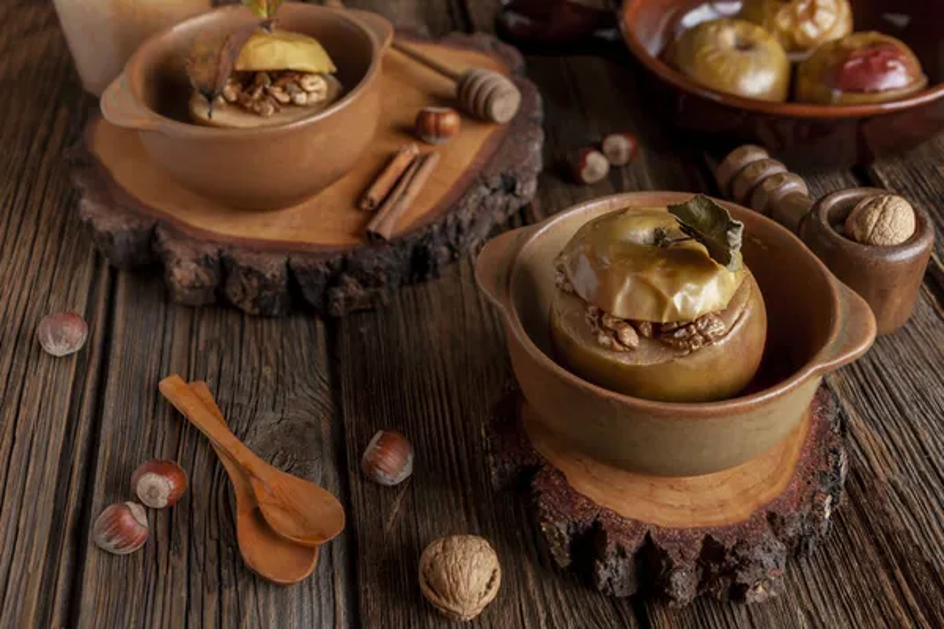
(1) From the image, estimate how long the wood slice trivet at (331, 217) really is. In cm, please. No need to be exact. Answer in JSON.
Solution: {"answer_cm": 23}
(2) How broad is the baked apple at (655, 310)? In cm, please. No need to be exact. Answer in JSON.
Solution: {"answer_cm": 9}
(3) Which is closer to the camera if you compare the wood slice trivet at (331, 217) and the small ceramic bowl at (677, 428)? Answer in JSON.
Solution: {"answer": "small ceramic bowl"}
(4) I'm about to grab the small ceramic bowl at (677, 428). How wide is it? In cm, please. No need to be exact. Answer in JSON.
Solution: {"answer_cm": 15}
